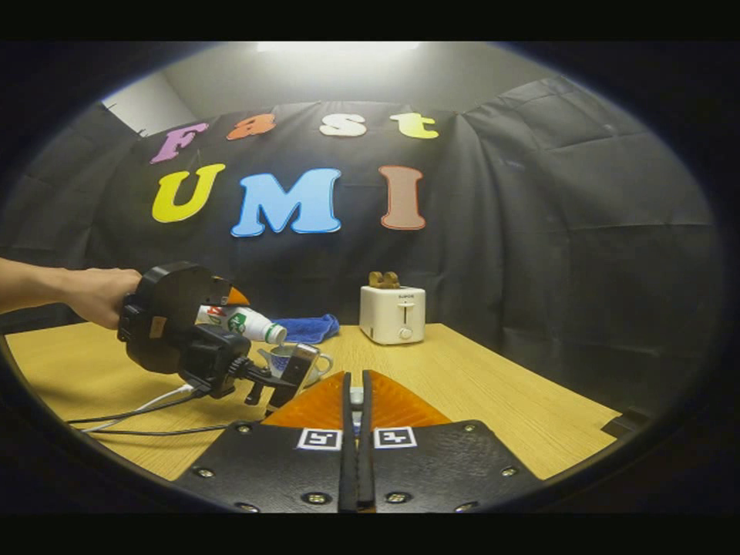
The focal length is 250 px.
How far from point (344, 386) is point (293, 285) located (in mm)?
673

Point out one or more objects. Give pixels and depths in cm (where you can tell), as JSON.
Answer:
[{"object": "wooden table", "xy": [502, 385], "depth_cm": 29.1}, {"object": "blue cloth", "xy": [308, 327], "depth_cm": 60.4}, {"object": "white toaster", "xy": [391, 313], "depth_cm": 53.6}, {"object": "teapot", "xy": [282, 364]}, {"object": "bottle", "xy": [243, 321]}]

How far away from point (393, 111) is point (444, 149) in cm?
32.7

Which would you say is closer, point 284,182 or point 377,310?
point 377,310

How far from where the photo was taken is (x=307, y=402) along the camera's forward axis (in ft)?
0.310

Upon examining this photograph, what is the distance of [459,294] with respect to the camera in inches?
29.40

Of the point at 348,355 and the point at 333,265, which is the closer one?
the point at 348,355

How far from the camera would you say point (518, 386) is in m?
0.278

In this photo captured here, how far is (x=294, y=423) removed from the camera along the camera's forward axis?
0.076 m

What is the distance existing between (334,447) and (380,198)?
809mm

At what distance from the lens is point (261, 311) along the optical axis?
737mm

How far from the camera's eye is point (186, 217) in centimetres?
69.7

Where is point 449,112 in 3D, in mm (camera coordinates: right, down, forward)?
(417, -908, 870)

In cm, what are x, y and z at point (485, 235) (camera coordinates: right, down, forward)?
(37.1, -15.2, 70.6)

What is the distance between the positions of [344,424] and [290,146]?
100.1 cm

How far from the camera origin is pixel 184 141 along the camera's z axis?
72.5cm

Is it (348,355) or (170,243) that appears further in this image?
(170,243)

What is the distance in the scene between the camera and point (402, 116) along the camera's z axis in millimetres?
855
